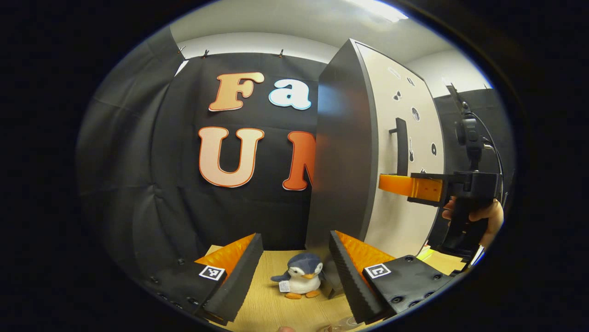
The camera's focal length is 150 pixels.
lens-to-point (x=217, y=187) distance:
62.0 centimeters
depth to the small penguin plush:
30.7 centimeters
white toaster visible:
no
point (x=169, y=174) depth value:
56.2 centimeters
